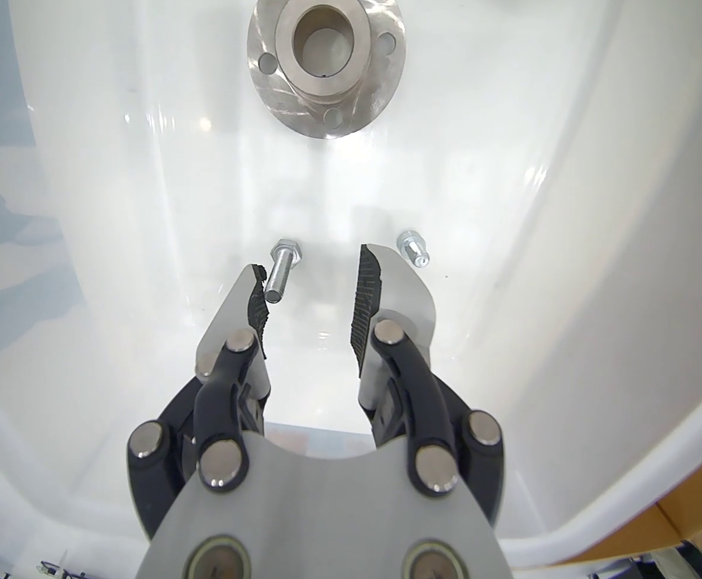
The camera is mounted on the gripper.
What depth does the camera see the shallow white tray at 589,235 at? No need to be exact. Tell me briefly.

About 144 mm from the camera.

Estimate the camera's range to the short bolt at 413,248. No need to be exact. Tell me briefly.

130 mm.

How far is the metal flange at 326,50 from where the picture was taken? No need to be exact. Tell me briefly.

The camera is 95 mm from the metal flange at 326,50.

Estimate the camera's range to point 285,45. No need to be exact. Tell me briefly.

It's about 85 mm away.

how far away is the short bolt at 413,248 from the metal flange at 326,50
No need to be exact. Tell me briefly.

84 mm

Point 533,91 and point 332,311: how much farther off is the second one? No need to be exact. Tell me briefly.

Estimated 56 mm.

